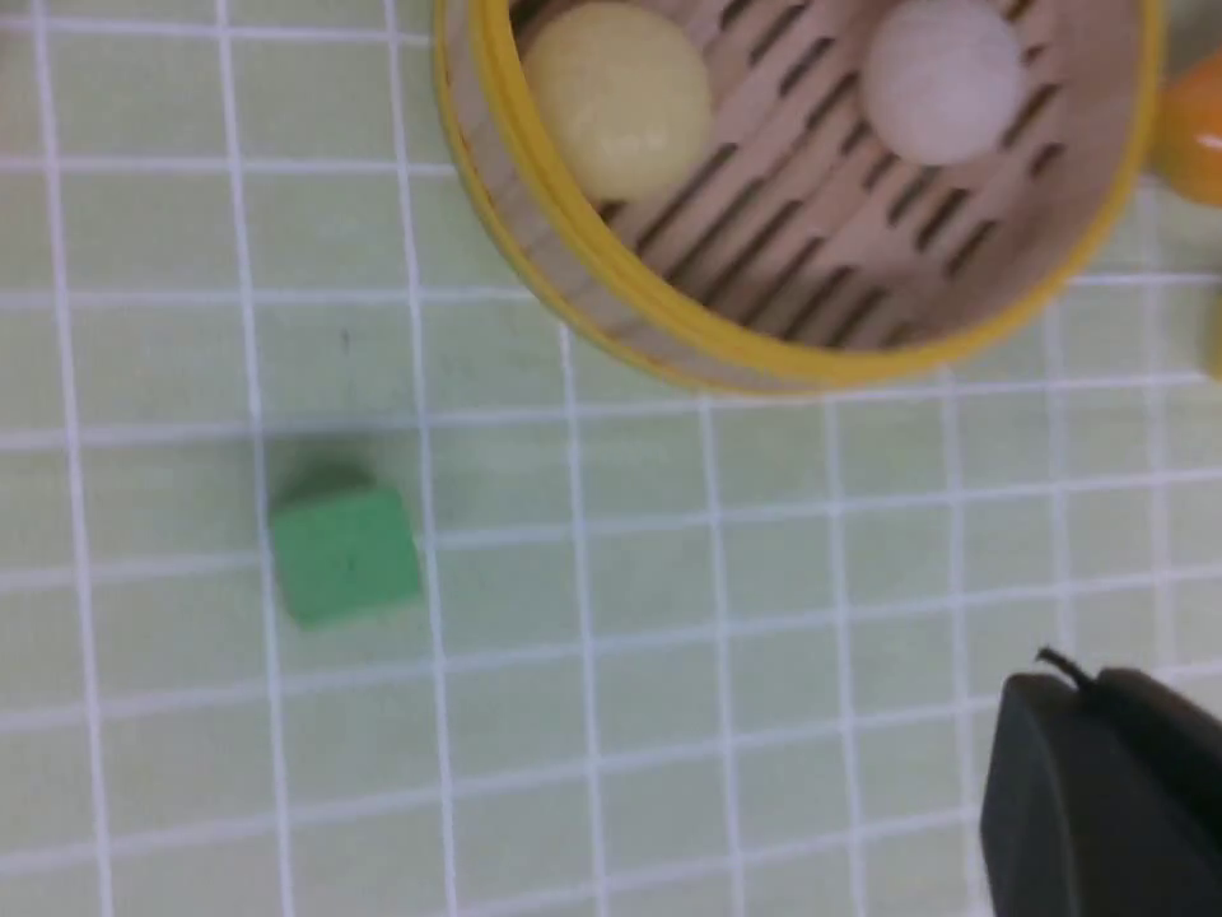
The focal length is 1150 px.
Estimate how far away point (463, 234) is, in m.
0.361
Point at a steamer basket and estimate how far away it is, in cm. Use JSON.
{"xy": [833, 265], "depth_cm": 36.3}
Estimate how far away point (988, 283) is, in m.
0.370
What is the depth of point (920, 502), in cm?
42.3
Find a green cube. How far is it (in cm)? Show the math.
Position in the image: (341, 533)
Endpoints: (275, 570), (413, 539)
Size in pixels = √((413 − 275)² + (570 − 539)²) = 141 px
True size ≈ 3.7 cm
Distance from the camera = focal length × true size / size in pixels = 1150 × 3.7 / 141 = 30.2 cm
